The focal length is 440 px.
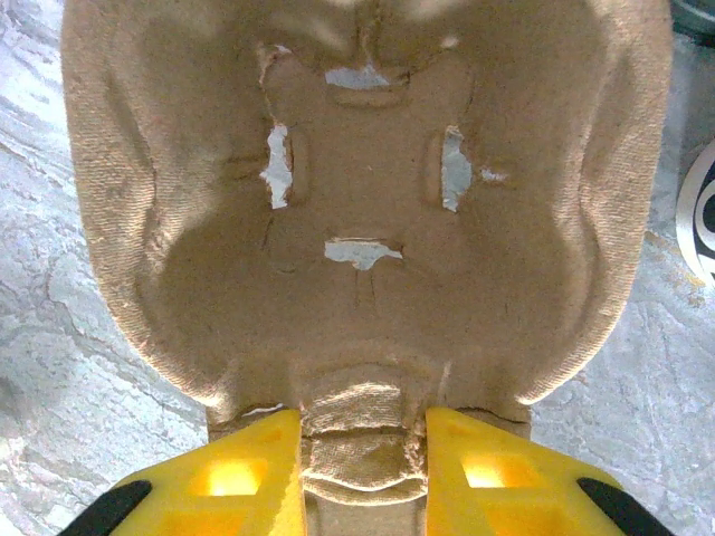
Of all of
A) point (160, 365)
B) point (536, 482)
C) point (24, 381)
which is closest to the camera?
point (536, 482)

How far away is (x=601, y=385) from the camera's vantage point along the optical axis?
14.8 cm

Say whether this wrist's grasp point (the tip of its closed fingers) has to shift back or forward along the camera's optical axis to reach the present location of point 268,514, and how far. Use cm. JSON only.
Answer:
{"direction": "back", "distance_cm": 3.7}

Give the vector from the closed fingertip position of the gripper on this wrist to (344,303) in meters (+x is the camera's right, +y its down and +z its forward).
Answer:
(-0.004, -0.027, 0.008)

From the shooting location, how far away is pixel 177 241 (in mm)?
85

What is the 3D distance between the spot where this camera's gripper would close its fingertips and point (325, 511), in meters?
0.022

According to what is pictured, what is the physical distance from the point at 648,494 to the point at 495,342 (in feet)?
0.388

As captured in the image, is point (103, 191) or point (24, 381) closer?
point (103, 191)

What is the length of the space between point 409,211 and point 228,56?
0.187ft

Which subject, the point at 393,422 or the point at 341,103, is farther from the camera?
the point at 341,103

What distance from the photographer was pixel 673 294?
13.9cm

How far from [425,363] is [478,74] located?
0.067 meters

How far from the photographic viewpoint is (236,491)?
73 millimetres

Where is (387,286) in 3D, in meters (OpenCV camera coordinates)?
(0.007, 0.004, 0.107)

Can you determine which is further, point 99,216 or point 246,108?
point 246,108

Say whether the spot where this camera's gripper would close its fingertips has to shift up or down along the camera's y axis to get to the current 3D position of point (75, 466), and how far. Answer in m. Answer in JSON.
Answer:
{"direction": "down", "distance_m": 0.046}

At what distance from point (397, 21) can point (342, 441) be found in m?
0.089

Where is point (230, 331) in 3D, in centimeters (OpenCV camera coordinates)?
(-2.8, 1.4, 9.4)

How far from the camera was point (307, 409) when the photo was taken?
89 millimetres

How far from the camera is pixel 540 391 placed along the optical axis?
0.291 feet

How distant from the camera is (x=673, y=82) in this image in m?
0.126

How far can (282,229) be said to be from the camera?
0.116 metres

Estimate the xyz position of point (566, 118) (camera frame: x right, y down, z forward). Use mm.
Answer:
(38, -28, 80)

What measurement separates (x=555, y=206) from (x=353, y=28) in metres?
0.057

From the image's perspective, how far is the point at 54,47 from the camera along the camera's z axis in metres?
0.141

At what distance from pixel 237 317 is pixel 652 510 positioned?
0.166 m

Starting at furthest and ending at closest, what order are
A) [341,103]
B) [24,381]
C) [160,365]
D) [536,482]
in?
1. [24,381]
2. [341,103]
3. [160,365]
4. [536,482]
